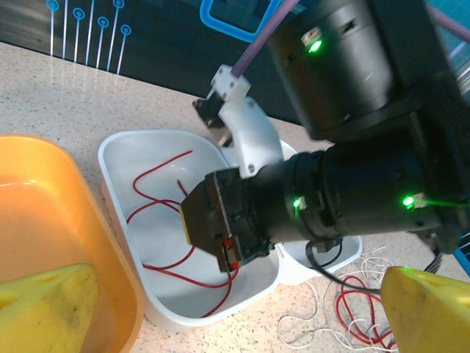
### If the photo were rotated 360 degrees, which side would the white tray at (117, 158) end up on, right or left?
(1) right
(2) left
(2)

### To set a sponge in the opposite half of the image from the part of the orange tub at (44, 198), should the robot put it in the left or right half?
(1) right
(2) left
(1)

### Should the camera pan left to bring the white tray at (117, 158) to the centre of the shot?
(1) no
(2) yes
(2)

